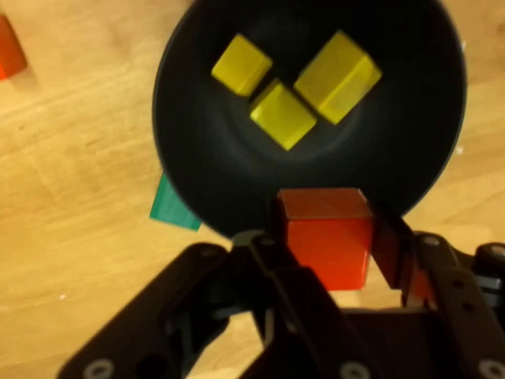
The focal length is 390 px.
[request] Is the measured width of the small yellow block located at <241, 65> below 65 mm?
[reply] yes
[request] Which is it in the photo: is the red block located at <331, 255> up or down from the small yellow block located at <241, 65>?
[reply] down
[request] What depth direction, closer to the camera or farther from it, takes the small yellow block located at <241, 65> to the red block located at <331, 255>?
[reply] closer
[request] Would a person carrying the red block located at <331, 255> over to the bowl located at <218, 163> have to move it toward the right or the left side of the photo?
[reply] left
